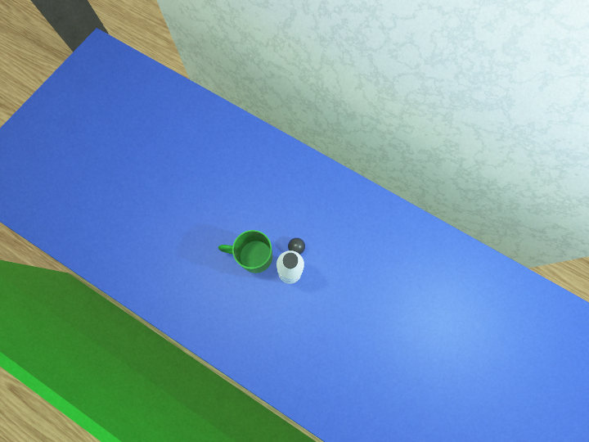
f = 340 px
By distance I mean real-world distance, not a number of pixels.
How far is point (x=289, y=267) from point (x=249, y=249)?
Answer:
21.4cm
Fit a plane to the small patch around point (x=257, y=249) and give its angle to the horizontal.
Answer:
0 deg
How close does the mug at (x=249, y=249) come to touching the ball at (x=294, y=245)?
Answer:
4.0cm
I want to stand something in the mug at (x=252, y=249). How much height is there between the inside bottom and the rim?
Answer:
9.4cm
